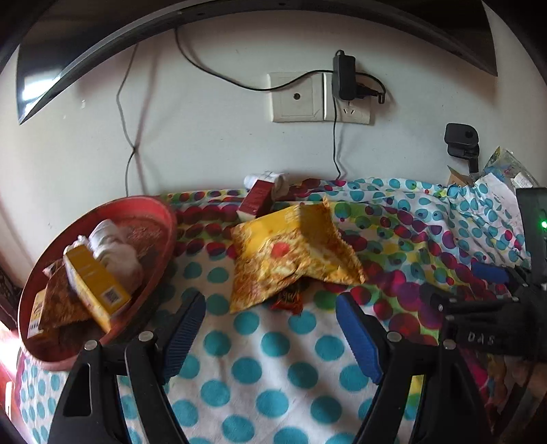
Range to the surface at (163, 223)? 11.7 in.
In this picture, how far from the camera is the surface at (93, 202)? 14.8 in.
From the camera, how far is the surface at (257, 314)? 7.2 in.
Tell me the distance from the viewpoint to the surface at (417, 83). 9.5 in.
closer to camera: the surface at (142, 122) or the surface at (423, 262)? The surface at (423, 262).
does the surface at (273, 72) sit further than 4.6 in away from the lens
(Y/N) Y.
